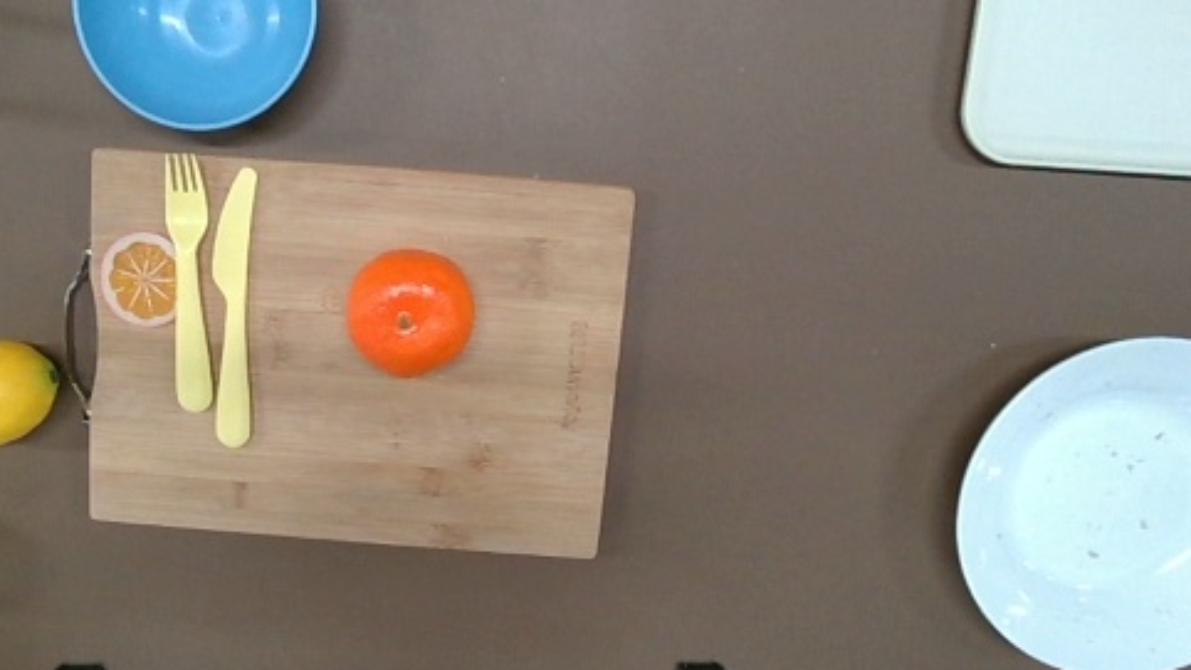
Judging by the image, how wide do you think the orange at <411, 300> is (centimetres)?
7.2 centimetres.
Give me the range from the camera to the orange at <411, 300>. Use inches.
21.1 inches.
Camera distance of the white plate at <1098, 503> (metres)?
0.616 metres.
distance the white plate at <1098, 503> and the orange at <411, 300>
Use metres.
0.467 metres.
